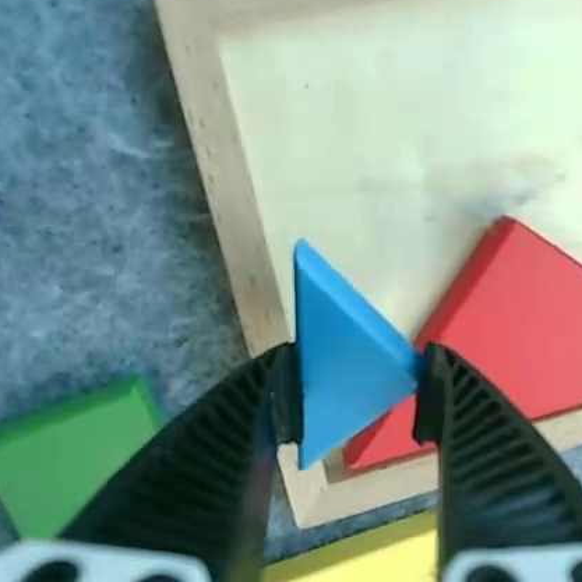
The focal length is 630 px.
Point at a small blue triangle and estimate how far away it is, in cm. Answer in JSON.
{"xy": [357, 362], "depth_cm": 11.4}
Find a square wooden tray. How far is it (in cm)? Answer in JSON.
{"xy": [388, 94], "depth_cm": 13.4}
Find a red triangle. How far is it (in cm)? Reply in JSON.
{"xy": [565, 344], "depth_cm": 14.7}
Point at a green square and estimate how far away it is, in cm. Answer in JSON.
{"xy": [48, 462], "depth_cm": 12.8}
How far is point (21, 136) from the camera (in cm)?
12.4
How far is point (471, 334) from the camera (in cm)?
14.2
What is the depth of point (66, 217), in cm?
12.8
